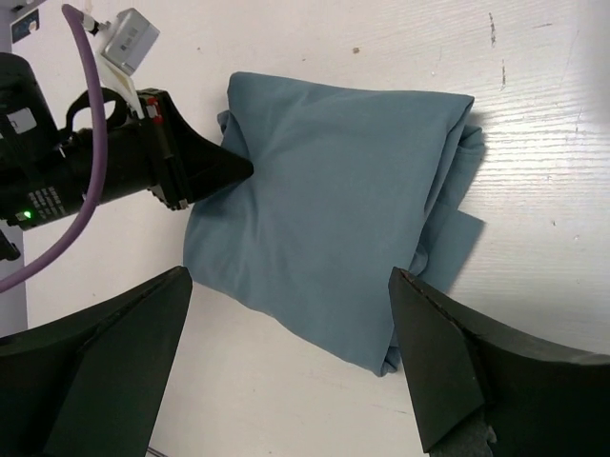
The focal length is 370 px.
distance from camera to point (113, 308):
10 centimetres
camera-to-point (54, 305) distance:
66 centimetres
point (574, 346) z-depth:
26 centimetres
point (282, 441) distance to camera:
40 centimetres
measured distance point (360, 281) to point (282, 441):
21 centimetres
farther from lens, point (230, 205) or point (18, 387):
point (230, 205)
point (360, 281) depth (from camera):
32 centimetres
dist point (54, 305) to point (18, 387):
73 centimetres
